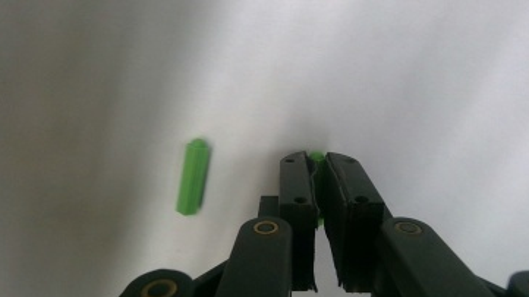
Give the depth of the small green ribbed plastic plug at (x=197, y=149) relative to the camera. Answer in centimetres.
10.5 cm

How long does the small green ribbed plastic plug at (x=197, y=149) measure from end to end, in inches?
1.0 in

